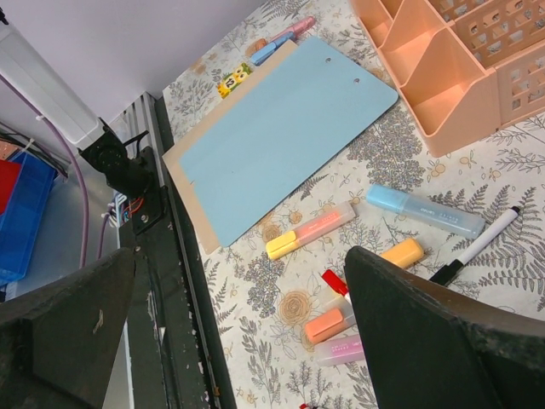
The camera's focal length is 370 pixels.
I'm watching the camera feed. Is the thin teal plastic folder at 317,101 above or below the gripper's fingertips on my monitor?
Above.
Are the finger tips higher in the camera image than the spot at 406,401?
Yes.
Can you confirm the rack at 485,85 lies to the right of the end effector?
Yes.
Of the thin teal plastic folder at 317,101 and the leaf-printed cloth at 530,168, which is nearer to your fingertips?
leaf-printed cloth
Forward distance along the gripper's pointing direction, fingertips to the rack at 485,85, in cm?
21
